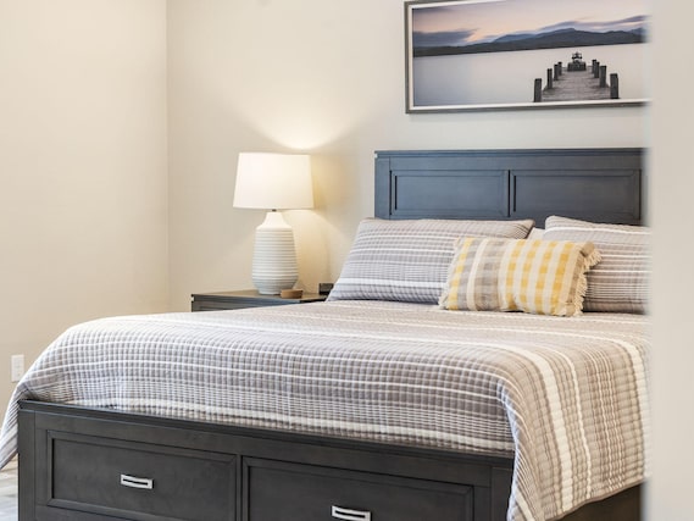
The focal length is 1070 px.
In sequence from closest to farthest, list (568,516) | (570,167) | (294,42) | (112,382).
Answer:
(568,516), (112,382), (570,167), (294,42)

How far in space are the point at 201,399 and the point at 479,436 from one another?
857 mm

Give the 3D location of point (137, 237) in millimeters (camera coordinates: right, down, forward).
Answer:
(-1051, -116, 5368)

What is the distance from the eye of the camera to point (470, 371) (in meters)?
2.47

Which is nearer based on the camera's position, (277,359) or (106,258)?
(277,359)

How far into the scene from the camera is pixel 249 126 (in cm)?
526

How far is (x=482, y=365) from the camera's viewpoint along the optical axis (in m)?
2.46

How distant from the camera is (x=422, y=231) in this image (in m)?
4.22

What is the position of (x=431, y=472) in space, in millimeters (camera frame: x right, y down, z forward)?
(199, 503, 2531)

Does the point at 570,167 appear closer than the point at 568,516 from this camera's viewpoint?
No

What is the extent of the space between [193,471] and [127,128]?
8.88 feet

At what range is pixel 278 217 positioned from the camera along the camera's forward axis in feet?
16.1

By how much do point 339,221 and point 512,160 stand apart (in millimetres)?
950

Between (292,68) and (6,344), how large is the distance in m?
1.83

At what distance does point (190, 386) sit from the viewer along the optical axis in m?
2.96

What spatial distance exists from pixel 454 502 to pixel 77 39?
333 cm

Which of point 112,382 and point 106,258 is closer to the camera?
point 112,382

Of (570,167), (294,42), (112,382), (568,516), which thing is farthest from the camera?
(294,42)

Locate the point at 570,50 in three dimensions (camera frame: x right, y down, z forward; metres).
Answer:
(0.91, -0.86, 4.36)

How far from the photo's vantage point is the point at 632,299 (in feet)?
11.8

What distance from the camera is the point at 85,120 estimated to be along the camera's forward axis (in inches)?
199

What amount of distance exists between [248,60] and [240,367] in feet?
8.96

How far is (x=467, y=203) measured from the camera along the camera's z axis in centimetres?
453
